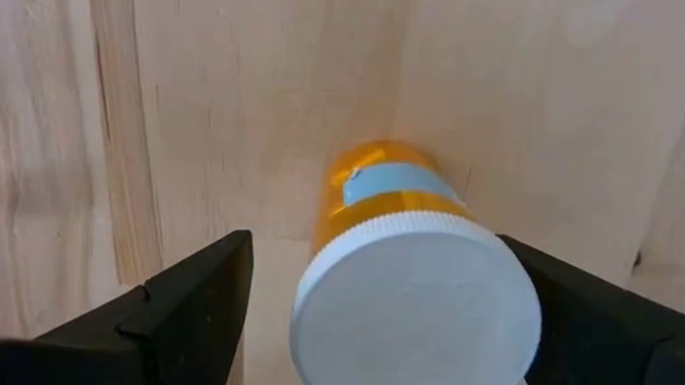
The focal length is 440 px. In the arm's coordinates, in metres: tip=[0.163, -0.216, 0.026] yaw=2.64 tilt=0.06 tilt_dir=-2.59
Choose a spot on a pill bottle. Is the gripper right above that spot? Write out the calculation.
Pill bottle: pixel (407, 291)
Going straight down, the gripper lands at: (375, 256)
Error right in the image ≈ 0.001 m
Error up in the image ≈ 0.013 m (as if seen from straight overhead; perspective puts the point's pixel below the landing spot)
Image right, in the arm's axes = (cos(yaw), sin(yaw)) = (cos(2.64), sin(2.64)) = (-0.877, 0.481)
Image up, in the arm's axes = (-sin(yaw), cos(yaw)) = (-0.481, -0.877)
Move = error right × image right + error up × image up = 0.001 × (-0.877, 0.481) + 0.013 × (-0.481, -0.877) = (-0.007, -0.011) m
Target = tip + move = (0.163, -0.216) + (-0.007, -0.011) = (0.156, -0.227) m
Distance to move = √((-0.007)² + (-0.011)²) = 0.013 m
Lined up (within 0.02 m)? 0.013 < 0.02, so yes
